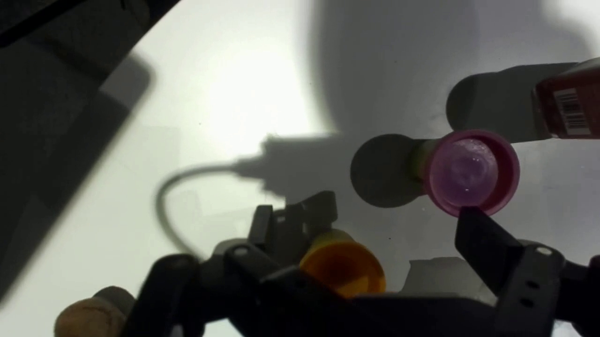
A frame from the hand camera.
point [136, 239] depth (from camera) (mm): 248
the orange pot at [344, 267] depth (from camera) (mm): 194
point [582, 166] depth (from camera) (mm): 244
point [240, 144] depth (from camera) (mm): 241
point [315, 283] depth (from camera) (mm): 92
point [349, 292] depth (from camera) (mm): 194
